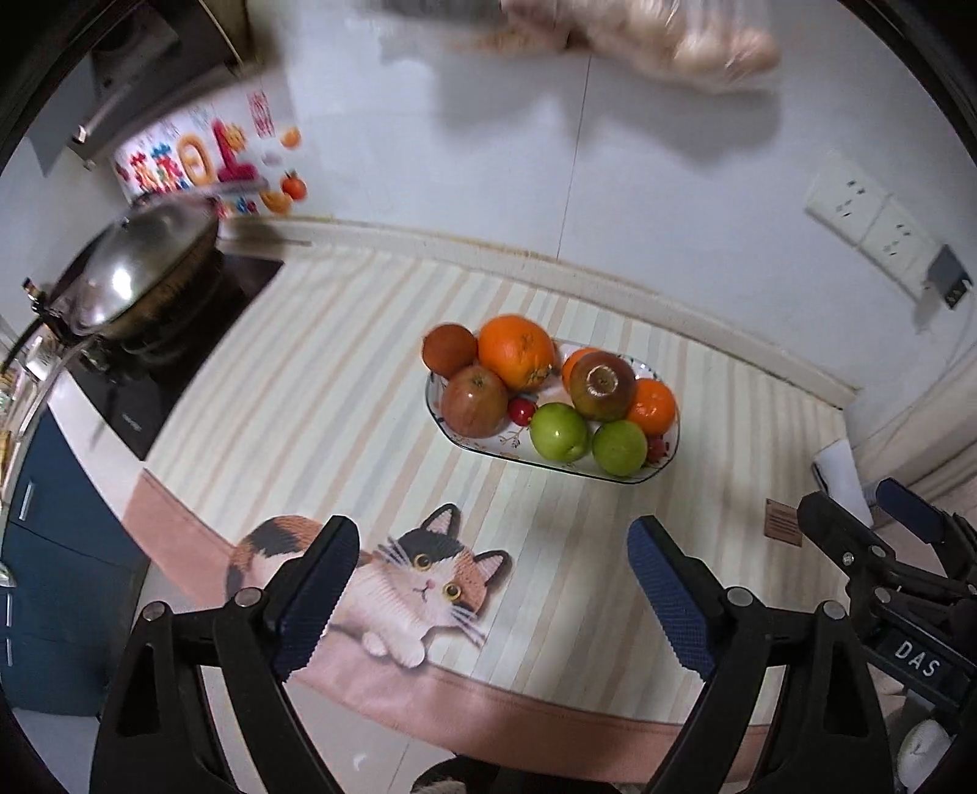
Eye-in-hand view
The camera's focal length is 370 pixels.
the green apple at (557, 431) width: 5 cm
d(the green apple at (557, 431), the small red tomato at (520, 409)): 5 cm
